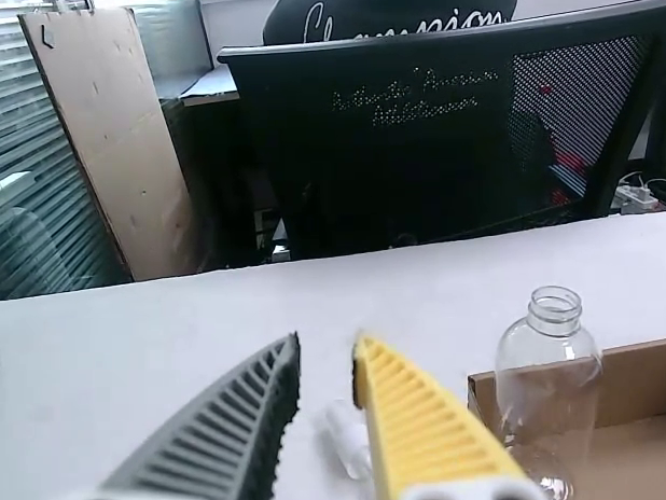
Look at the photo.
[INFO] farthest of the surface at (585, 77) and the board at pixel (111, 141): The board at pixel (111, 141)
